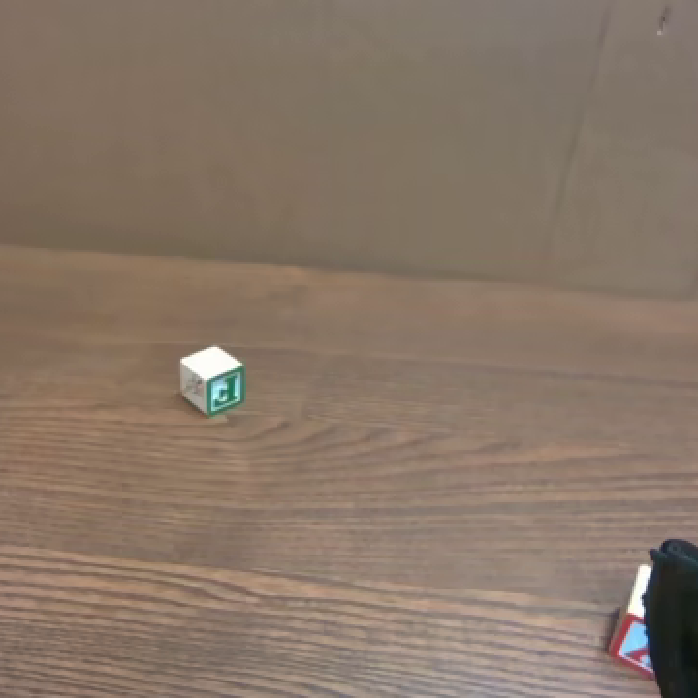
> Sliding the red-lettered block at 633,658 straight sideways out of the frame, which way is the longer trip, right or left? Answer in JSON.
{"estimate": "left"}
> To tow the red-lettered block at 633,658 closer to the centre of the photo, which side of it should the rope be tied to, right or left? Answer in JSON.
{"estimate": "left"}
